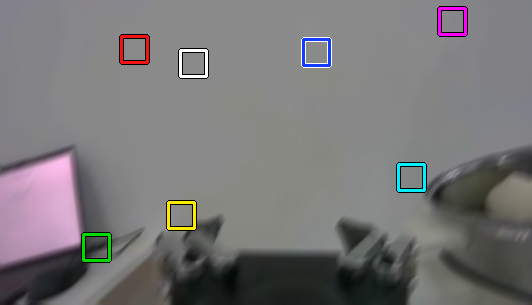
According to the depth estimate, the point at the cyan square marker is 635 mm from the camera.
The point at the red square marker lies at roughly 681 mm from the camera.
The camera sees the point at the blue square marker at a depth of 637 mm.
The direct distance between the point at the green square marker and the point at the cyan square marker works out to 724 mm.
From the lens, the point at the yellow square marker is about 696 mm away.
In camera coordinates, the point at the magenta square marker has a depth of 600 mm.
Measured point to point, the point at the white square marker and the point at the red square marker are 144 mm apart.
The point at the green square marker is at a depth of 688 mm.
